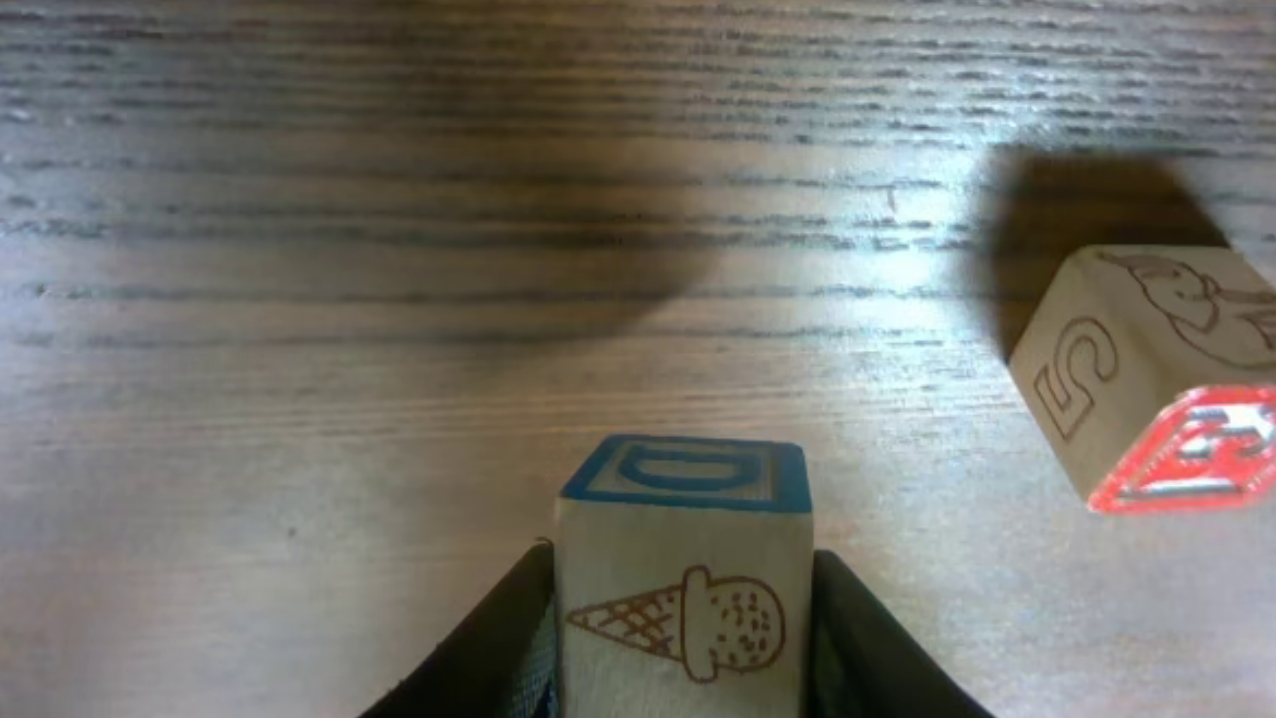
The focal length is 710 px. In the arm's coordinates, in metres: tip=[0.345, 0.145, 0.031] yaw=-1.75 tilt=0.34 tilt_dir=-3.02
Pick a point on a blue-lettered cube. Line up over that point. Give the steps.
Blue-lettered cube: pixel (681, 559)
Spot straight below the gripper: (655, 372)
Error right in the picture ~ 0.000 m
Error up in the picture ~ 0.019 m (measured in the arm's xy plane; from this camera angle, the point appears below the landing spot)
Picture right, in the arm's axes = (cos(yaw), sin(yaw)) = (cos(-1.75), sin(-1.75)) = (-0.178, -0.984)
Picture up, in the arm's axes = (-sin(yaw), cos(yaw)) = (0.984, -0.178)
Move = error right * picture right + error up * picture up = 0.000 * (-0.178, -0.984) + 0.019 * (0.984, -0.178) = (0.019, -0.003) m
Goal = tip + move = (0.345, 0.145) + (0.019, -0.003) = (0.364, 0.142) m
Distance to move = sqrt(0.019**2 + (-0.003)**2) = 0.019 m
Already lined up (within 0.02 m)? 0.019 < 0.02, so yes
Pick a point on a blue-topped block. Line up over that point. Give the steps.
Blue-topped block: pixel (644, 470)
Spot straight below the gripper: (655, 372)
Error right in the picture ~ -0.003 m
Error up in the picture ~ 0.017 m (measured in the arm's xy plane; from this camera angle, the point appears below the landing spot)
Picture right, in the arm's axes = (cos(yaw), sin(yaw)) = (cos(-1.75), sin(-1.75)) = (-0.178, -0.984)
Picture up, in the arm's axes = (-sin(yaw), cos(yaw)) = (0.984, -0.178)
Move = error right * picture right + error up * picture up = -0.003 * (-0.178, -0.984) + 0.017 * (0.984, -0.178) = (0.017, 0.000) m
Goal = tip + move = (0.345, 0.145) + (0.017, 0.000) = (0.362, 0.145) m
Distance to move = sqrt(0.017**2 + 0.000**2) = 0.017 m
Already lined up (within 0.02 m)? 0.017 < 0.02, so yes
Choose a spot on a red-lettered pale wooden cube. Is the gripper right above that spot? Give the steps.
Red-lettered pale wooden cube: pixel (1192, 389)
Spot straight below the gripper: (655, 372)
Error right in the picture ~ 0.066 m
Error up in the picture ~ 0.024 m (measured in the arm's xy plane; from this camera angle, the point appears below the landing spot)
Picture right, in the arm's axes = (cos(yaw), sin(yaw)) = (cos(-1.75), sin(-1.75)) = (-0.178, -0.984)
Picture up, in the arm's axes = (-sin(yaw), cos(yaw)) = (0.984, -0.178)
Move = error right * picture right + error up * picture up = 0.066 * (-0.178, -0.984) + 0.024 * (0.984, -0.178) = (0.012, -0.069) m
Goal = tip + move = (0.345, 0.145) + (0.012, -0.069) = (0.357, 0.076) m
Distance to move = sqrt(0.012**2 + (-0.069)**2) = 0.070 m
Lined up (within 0.02 m)? 0.070 >= 0.02, so no
